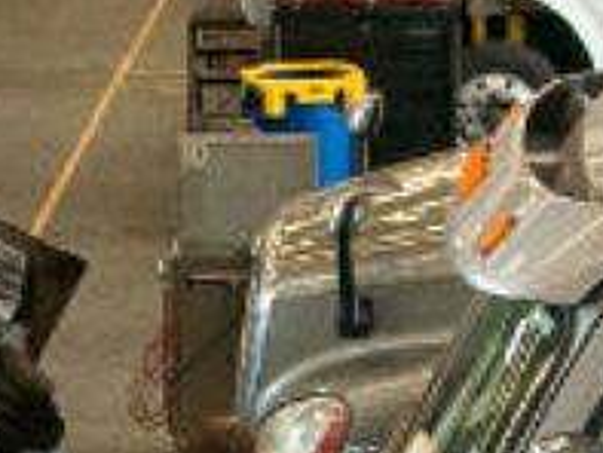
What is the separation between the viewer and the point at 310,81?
52.5 ft

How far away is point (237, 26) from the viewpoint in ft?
59.6

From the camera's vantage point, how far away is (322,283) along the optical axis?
1213 centimetres

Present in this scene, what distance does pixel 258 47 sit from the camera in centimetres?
1808

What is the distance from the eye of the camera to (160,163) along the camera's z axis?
19248 mm

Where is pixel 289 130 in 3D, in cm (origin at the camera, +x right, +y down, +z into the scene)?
(-5, -34, 1604)

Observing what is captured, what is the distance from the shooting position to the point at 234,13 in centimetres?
1994

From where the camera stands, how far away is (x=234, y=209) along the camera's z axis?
1479 cm

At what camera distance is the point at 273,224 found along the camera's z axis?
42.2ft

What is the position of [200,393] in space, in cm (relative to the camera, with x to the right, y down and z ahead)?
(-30, 49, 1355)

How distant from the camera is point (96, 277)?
16876 millimetres
